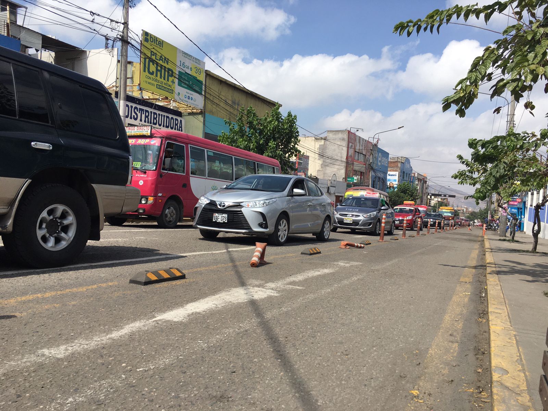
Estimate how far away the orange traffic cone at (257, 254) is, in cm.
688.3
